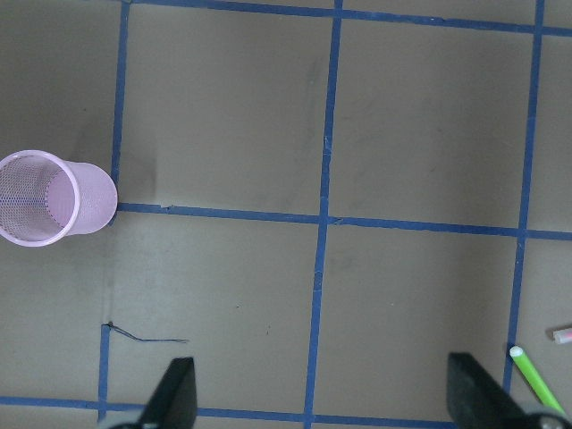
how far forward along the tool axis is the cup @ 54,198 relative to the finger tips
About 0.322m, forward only.
To aim the TCP right at the cup @ 54,198, is that up or down in the image?
Head up to aim at the cup @ 54,198.
what's the side-to-side gap from the fingers to the cup @ 54,198
0.281m to the left, more or less.
